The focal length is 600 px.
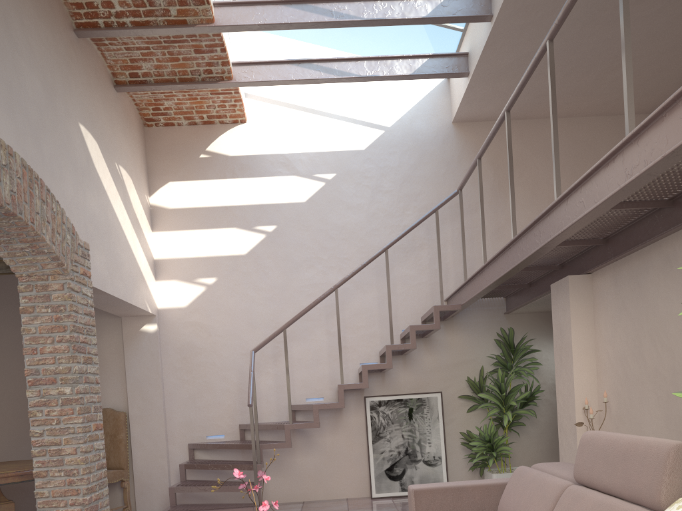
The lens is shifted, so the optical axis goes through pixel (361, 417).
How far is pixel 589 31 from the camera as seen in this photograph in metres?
5.32

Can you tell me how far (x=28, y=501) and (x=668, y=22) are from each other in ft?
26.2

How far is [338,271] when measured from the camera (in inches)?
274

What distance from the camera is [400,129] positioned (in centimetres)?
694

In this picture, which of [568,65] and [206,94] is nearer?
[568,65]

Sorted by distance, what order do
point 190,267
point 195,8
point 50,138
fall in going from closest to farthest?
point 50,138, point 195,8, point 190,267

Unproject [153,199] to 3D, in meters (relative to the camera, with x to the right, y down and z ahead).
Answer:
(-2.36, -2.47, 6.84)

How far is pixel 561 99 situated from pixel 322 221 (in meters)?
2.91

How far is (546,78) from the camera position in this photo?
6.09 meters

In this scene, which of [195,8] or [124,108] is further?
[124,108]

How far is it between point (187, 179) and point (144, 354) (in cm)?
206

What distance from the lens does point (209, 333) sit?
6915 mm

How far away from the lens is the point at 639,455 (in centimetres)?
232

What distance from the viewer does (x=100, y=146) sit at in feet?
17.8

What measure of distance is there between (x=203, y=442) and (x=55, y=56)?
3876 millimetres

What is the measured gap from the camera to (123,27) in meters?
5.01

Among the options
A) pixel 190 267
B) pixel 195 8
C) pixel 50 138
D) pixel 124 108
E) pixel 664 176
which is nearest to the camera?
pixel 664 176

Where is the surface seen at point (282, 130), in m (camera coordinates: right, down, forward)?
(-0.90, -3.27, 6.88)

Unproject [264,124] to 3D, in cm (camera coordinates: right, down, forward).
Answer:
(-111, -333, 687)

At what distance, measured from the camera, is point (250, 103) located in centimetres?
685

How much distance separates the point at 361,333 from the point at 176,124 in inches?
124

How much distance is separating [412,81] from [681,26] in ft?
9.10

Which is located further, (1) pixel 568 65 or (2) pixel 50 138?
(1) pixel 568 65
